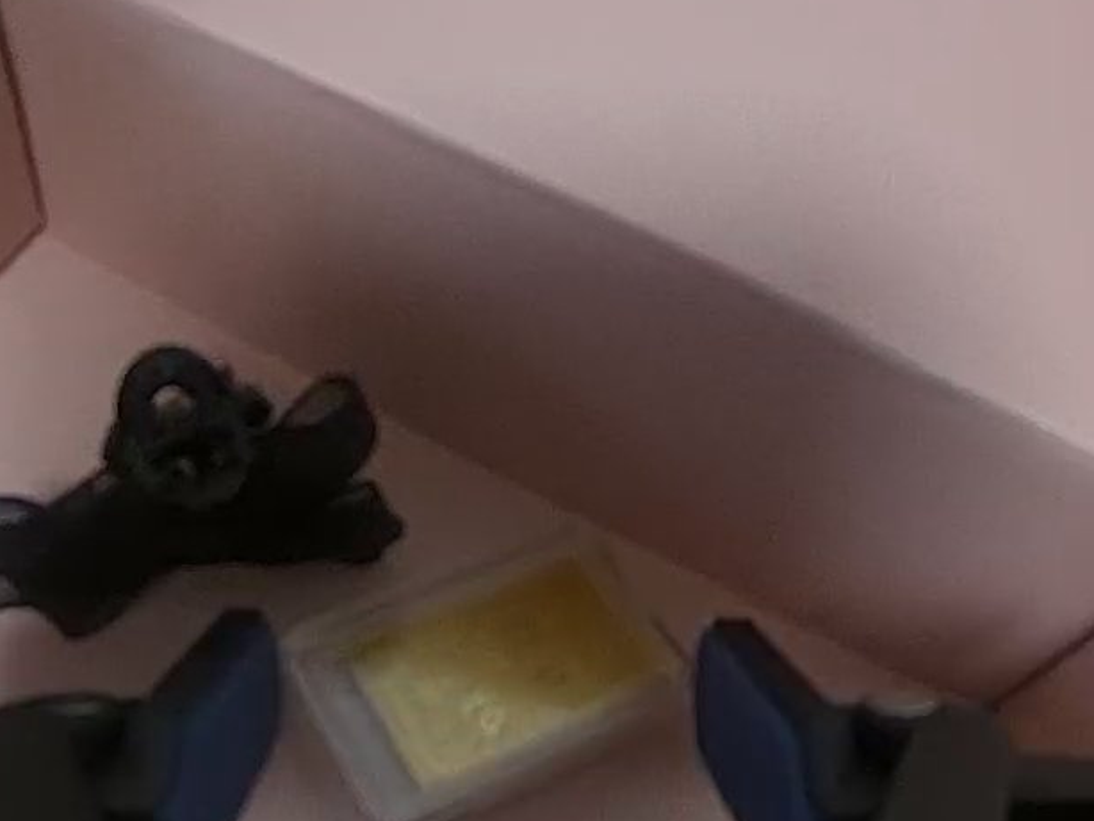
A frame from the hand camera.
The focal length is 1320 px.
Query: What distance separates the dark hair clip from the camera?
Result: The dark hair clip sits about 0.160 m away.
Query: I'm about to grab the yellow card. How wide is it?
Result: 0.021 m, roughly.
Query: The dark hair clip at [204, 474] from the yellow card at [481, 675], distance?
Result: That's roughly 0.045 m.
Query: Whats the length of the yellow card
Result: Probably 0.036 m.
